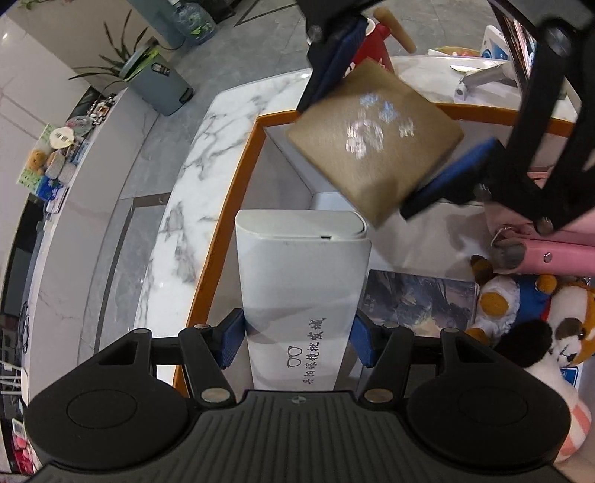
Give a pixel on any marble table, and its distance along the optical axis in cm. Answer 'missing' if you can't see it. <208, 156>, 32.6cm
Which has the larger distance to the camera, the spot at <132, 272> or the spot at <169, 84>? The spot at <169, 84>.
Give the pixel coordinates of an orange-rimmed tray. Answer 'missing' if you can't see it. <238, 178>
